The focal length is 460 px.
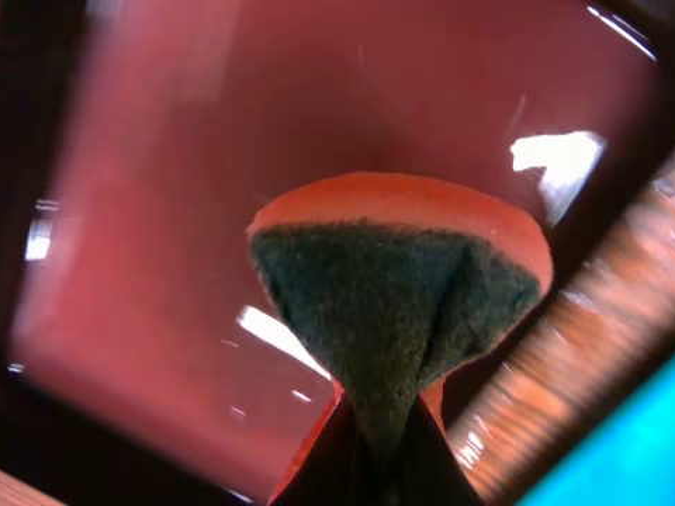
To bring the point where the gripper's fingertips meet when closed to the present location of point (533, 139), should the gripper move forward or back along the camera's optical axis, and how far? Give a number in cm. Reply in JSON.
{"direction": "forward", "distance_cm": 5.3}

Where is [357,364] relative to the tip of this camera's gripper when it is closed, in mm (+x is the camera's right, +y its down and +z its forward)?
(-5, -15, -17)

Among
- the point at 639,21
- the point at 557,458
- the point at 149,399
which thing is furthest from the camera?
the point at 149,399

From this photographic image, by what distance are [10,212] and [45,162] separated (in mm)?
26

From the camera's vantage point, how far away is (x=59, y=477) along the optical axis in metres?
0.210

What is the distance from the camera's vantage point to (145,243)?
0.642 feet

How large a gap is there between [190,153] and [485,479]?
19.1cm

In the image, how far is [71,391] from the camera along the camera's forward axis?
0.231 m

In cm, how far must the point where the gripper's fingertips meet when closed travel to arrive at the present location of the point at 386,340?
2.5

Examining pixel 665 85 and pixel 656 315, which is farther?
pixel 656 315

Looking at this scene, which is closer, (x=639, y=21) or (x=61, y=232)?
(x=639, y=21)

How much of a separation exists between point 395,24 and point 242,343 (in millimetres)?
139

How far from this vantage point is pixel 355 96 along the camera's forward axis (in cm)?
15.7

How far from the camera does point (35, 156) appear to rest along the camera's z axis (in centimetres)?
18.6

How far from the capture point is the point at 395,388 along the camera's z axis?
0.075m

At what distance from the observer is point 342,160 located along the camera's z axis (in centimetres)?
16.5

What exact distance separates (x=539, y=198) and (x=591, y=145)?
0.94 inches

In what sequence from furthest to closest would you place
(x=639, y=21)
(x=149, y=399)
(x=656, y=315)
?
(x=149, y=399) > (x=656, y=315) > (x=639, y=21)

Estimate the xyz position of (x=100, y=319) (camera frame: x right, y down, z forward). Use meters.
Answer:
(-0.105, 0.030, 0.214)

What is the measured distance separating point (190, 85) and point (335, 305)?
0.123 metres

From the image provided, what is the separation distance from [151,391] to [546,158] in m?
0.199

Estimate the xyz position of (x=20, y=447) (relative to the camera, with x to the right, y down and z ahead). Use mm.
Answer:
(-140, 86, 214)

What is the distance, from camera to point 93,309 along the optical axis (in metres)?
0.213

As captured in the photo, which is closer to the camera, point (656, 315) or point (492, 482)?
point (656, 315)

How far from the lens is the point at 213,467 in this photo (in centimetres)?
23.0

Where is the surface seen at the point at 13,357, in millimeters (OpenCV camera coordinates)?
(-153, 50, 231)

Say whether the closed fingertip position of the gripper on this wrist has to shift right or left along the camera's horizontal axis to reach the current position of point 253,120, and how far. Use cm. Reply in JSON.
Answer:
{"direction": "left", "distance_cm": 3.8}
